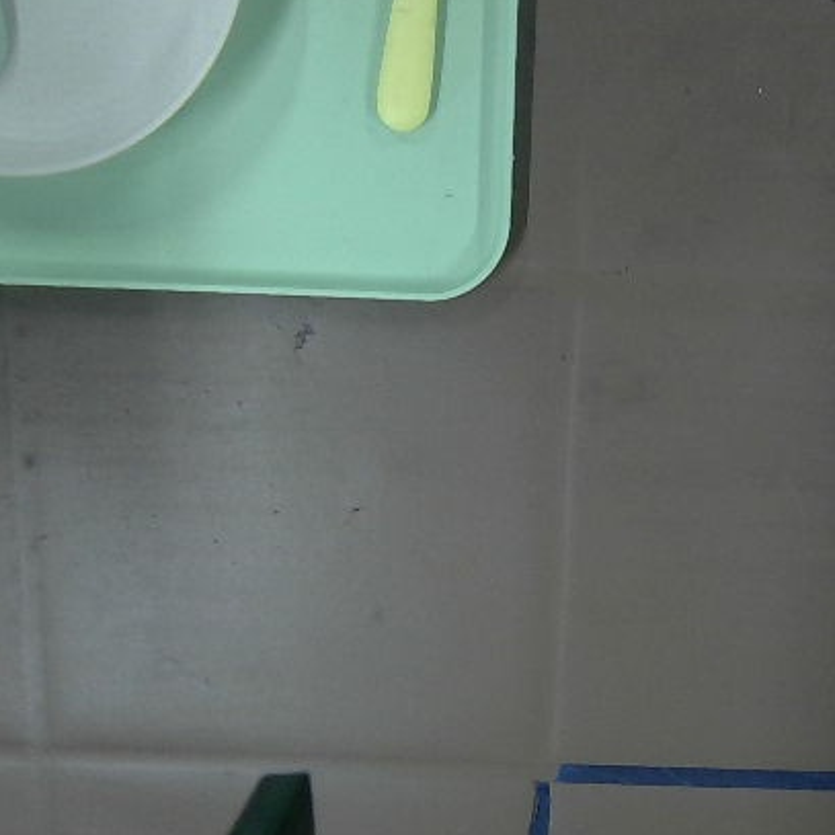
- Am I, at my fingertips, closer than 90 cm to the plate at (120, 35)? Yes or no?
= yes
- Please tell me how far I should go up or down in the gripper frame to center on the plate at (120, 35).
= up 20.4 cm
